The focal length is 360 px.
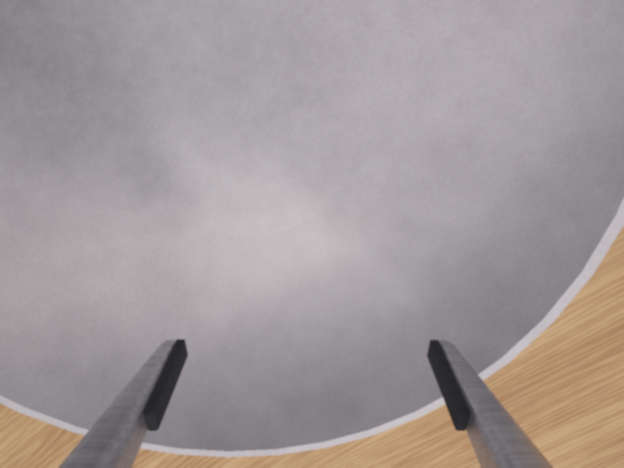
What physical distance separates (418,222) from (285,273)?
0.05 m

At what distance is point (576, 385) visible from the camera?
0.18 metres

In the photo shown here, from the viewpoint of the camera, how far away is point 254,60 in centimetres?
10.5

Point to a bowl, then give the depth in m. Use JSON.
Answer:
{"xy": [294, 203], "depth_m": 0.126}

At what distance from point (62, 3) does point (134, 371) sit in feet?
0.35

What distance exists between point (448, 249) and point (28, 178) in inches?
4.98

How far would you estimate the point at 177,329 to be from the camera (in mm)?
128

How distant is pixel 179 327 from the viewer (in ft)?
0.42

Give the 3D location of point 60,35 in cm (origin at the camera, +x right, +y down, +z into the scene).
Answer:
(-6.6, -5.2, 9.6)

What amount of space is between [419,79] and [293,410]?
10.8cm

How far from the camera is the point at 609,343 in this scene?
169 mm

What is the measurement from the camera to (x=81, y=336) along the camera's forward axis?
0.375ft

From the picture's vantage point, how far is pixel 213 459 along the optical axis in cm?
20.3

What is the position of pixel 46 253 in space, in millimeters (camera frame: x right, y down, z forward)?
(-82, 6, 112)

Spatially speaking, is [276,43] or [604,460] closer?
[276,43]

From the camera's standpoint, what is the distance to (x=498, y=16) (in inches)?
3.22

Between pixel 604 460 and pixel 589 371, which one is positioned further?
pixel 604 460

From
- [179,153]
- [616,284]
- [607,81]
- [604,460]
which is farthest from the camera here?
[604,460]
